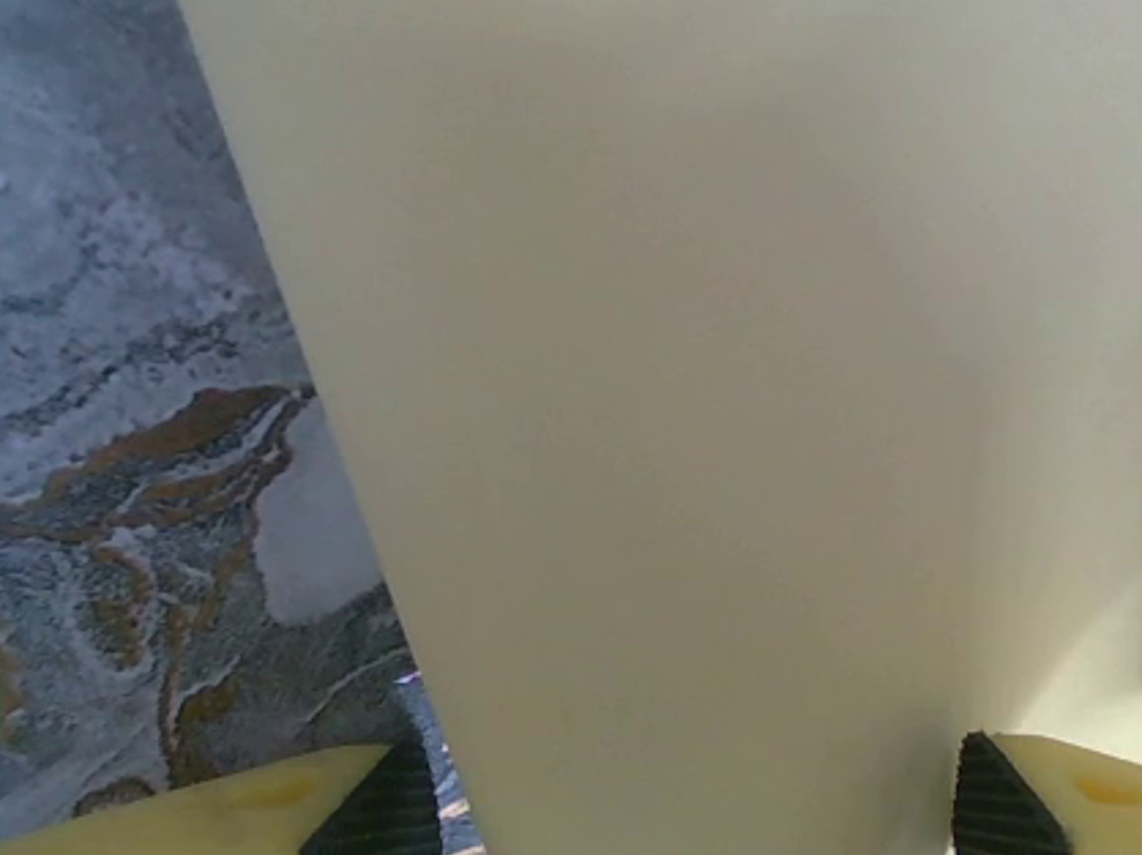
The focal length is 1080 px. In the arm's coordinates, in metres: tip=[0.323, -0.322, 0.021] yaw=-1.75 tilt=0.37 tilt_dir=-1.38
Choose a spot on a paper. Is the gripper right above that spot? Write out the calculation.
Paper: pixel (717, 279)
Going straight down, the gripper lands at: (671, 760)
Gap right in the image: about 0.003 m
Gap up in the image: about 0.044 m
Image right, in the arm's axes = (cos(yaw), sin(yaw)) = (cos(-1.75), sin(-1.75)) = (-0.178, -0.984)
Image up, in the arm's axes = (-sin(yaw), cos(yaw)) = (0.984, -0.178)
Move = gap right * image right + gap up * image up = 0.003 * (-0.178, -0.984) + 0.044 * (0.984, -0.178) = (0.043, -0.011) m
Goal = tip + move = (0.323, -0.322) + (0.043, -0.011) = (0.366, -0.333) m
Distance to move = sqrt(0.043^2 + (-0.011)^2) = 0.044 m
Lined up (within 0.02 m)? 0.044 >= 0.02, so no
